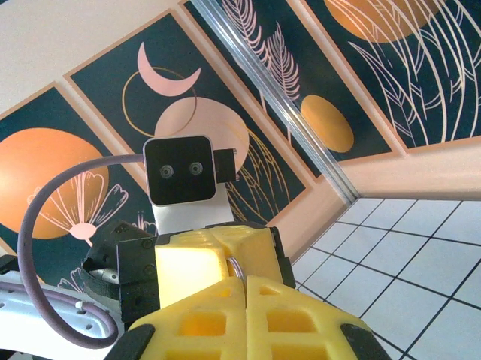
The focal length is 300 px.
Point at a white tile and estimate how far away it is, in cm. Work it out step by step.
Pixel: (406, 307)
Edges: (382, 334), (421, 288)
Apparent size = sqrt((421 - 382)^2 + (334 - 288)^2) = 60 px
Actual size: about 9.2 cm
Depth = focal length * actual size / apparent size = 300 * 9.2 / 60 = 46.0 cm
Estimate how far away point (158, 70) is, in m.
0.77
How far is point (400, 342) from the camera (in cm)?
39.7
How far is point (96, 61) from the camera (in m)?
0.73
